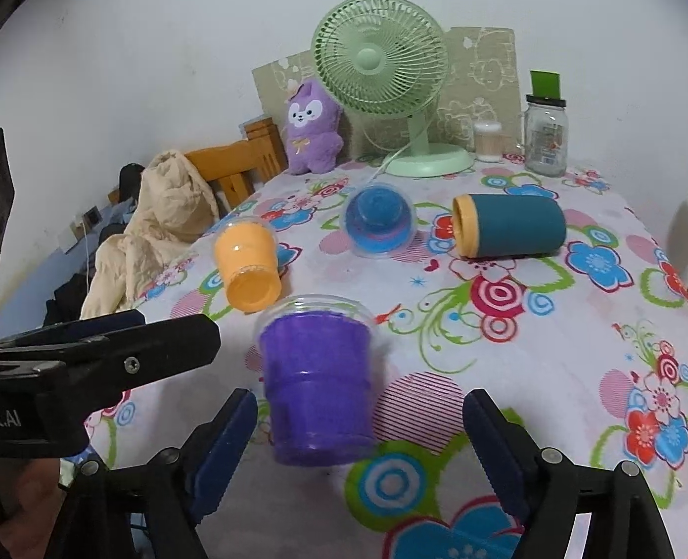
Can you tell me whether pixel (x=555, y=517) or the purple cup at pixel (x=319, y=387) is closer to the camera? I'd say pixel (x=555, y=517).
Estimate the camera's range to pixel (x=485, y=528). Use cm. About 10.3 cm from the camera.
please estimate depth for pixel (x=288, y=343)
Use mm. 152 mm or so.
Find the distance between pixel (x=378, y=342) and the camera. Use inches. 8.9 in from the camera.
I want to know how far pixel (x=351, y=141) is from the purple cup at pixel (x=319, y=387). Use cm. I get 65.3 cm.
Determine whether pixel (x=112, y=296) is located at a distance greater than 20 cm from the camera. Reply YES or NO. YES
